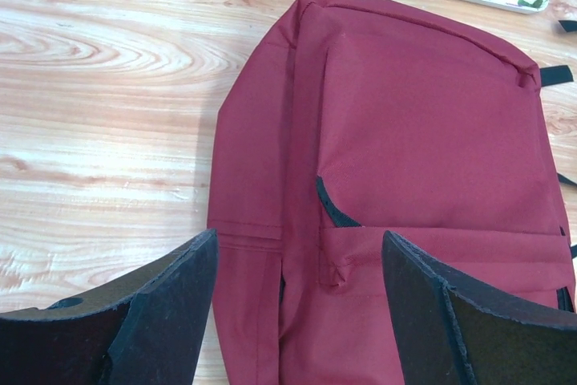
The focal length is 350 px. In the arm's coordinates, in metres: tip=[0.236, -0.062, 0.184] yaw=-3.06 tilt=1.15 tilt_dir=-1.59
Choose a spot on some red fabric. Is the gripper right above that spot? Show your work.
Red fabric: pixel (382, 100)
Going straight down, the gripper lands at: (262, 256)
Gap right in the image: about 0.076 m
Gap up in the image: about 0.110 m
Image right, in the arm's axes = (cos(yaw), sin(yaw)) = (cos(-3.06), sin(-3.06)) = (-0.997, -0.082)
Image up, in the arm's axes = (-sin(yaw), cos(yaw)) = (0.082, -0.997)
Move = gap right * image right + gap up * image up = 0.076 * (-0.997, -0.082) + 0.110 * (0.082, -0.997) = (-0.067, -0.116) m
New position = tip + move = (0.236, -0.062) + (-0.067, -0.116) = (0.169, -0.178) m
Distance to move = sqrt((-0.067)^2 + (-0.116)^2) = 0.134 m
Lined up (within 0.02 m)? 0.134 >= 0.02, so no
